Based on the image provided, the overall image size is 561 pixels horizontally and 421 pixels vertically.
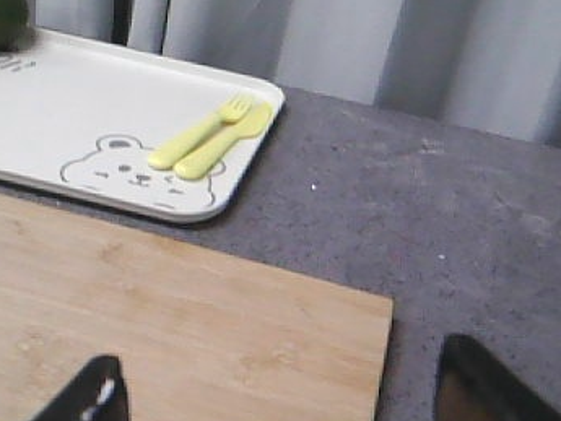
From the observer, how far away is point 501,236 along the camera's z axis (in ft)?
2.003

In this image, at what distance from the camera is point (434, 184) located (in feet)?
2.188

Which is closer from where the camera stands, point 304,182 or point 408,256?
point 408,256

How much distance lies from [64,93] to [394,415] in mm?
416

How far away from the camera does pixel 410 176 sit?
67.4 cm

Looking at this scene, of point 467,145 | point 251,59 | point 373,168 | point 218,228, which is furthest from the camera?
point 251,59

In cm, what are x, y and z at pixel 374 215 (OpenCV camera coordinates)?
(7.2, 0.4, 60.8)

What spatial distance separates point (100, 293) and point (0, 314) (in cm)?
5.4

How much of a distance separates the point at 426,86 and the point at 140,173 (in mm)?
350

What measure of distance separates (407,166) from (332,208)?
0.376 feet

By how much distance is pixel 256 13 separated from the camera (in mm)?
823

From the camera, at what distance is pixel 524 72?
770 mm

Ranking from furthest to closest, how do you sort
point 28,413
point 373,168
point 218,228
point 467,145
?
point 467,145, point 373,168, point 218,228, point 28,413

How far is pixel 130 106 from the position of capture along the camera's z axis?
0.690 metres

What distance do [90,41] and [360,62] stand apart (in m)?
0.266

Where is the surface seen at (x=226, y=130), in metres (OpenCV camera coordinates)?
(-0.045, -0.067, 0.670)

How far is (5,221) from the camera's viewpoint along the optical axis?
0.492 metres

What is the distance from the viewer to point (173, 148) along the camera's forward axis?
62.3 centimetres

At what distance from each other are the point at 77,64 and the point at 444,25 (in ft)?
1.169

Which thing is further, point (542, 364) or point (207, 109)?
point (207, 109)

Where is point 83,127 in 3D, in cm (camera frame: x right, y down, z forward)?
(-15.9, -6.7, 64.3)

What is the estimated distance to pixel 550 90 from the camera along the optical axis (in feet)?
2.492

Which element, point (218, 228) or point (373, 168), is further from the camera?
point (373, 168)
